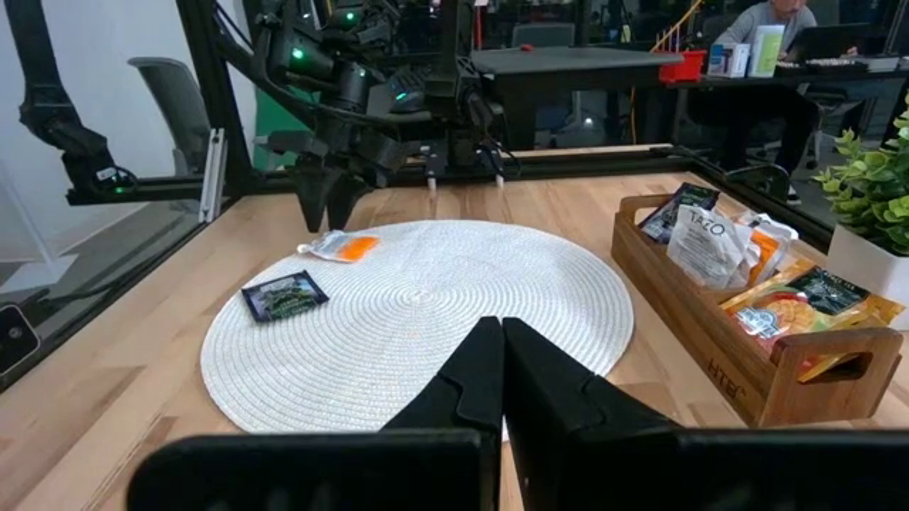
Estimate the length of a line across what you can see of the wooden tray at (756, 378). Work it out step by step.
True span ~ 23.9 cm
Edges: (613, 252), (875, 409)
Span in pixels = sqrt((875 - 613)**2 + (409 - 252)**2) = 305 px
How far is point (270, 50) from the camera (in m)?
0.478
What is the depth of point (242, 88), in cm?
69.9
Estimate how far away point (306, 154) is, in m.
0.478
